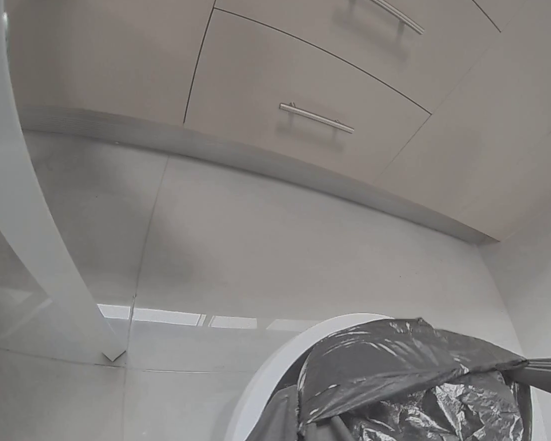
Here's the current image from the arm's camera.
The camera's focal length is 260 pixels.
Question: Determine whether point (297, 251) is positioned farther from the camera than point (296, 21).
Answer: Yes

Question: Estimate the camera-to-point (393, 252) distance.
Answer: Around 27.1 inches

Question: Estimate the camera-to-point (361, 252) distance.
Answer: Around 24.8 inches

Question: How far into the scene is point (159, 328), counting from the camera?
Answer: Around 13.6 inches

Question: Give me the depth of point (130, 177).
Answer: Around 20.0 inches

